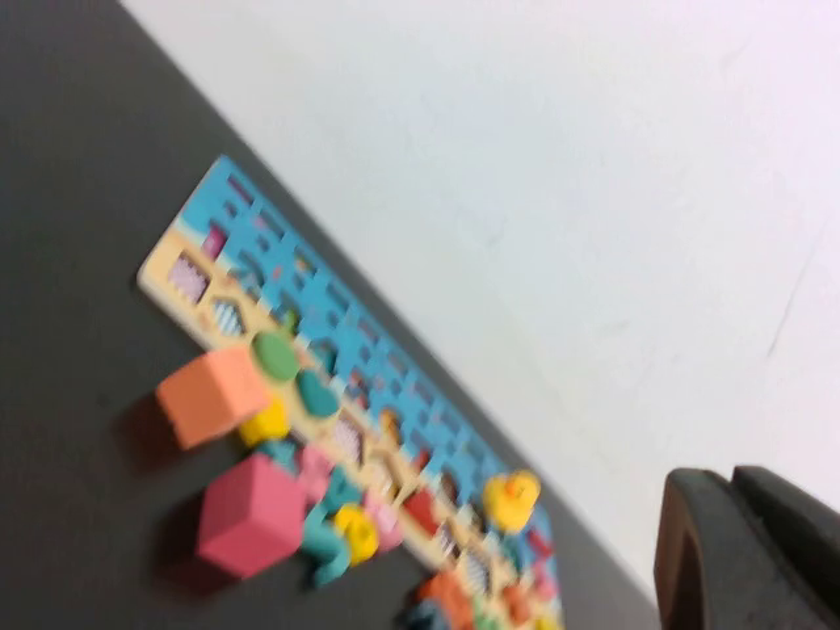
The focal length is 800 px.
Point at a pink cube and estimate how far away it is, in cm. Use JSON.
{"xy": [252, 511], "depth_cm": 36.5}
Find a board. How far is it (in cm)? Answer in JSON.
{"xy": [231, 269], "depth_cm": 52.3}
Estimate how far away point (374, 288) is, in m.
0.73
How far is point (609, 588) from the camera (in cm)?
86.1
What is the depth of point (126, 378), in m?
0.39
